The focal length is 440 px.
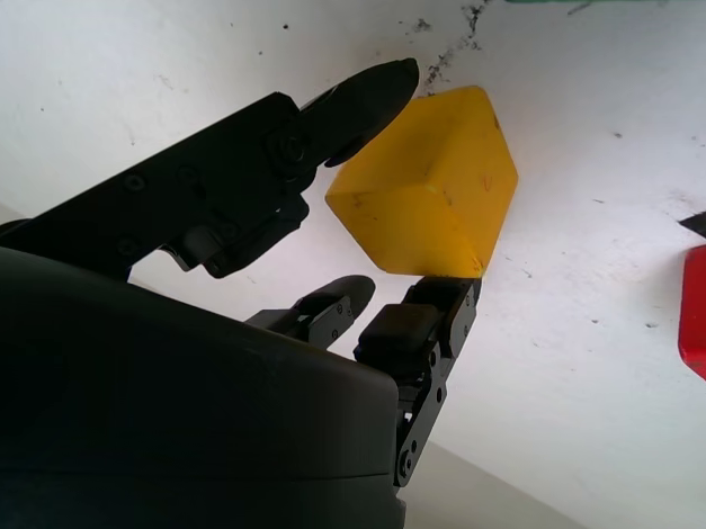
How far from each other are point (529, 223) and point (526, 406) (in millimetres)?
244

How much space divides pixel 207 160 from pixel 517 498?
30.54 inches

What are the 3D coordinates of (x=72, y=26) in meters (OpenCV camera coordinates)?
(-0.146, -0.124, 0.231)

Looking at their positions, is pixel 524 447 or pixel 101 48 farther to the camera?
pixel 524 447

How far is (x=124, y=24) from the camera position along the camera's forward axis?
211mm

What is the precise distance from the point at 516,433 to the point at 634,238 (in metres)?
0.338

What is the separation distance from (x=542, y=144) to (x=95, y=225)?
0.150 meters

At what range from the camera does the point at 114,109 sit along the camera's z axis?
0.913 feet

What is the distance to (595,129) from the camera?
149 millimetres

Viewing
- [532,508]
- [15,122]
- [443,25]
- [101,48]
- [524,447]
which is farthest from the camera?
[532,508]

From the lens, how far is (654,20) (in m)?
0.117

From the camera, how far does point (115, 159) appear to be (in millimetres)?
334

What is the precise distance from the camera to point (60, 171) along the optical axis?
405 millimetres

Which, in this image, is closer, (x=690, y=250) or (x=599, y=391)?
(x=690, y=250)

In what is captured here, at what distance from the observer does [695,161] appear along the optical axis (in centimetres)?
14.3

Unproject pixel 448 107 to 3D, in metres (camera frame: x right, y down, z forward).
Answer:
(0.033, -0.054, 0.151)

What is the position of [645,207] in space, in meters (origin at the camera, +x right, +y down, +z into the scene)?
(0.111, -0.022, 0.166)

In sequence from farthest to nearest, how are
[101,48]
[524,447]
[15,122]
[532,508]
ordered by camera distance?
[532,508] > [524,447] > [15,122] > [101,48]

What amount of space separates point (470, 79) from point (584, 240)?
0.295 ft

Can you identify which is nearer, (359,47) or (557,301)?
(359,47)

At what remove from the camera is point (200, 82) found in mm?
220

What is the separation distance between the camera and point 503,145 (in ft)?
0.549

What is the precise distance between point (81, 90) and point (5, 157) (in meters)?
0.245
